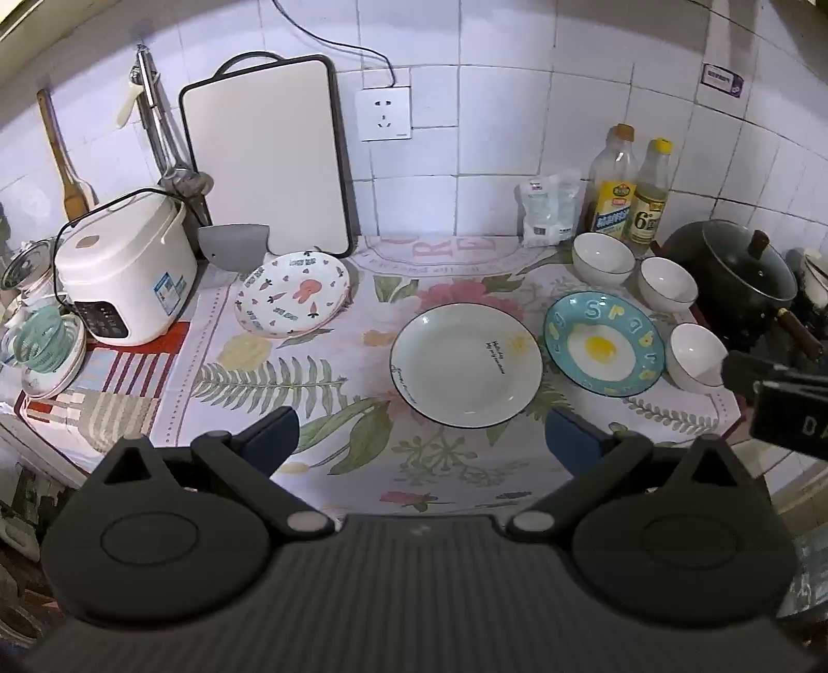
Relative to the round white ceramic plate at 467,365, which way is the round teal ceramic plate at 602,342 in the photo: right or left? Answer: right
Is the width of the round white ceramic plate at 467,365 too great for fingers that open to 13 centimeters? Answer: yes
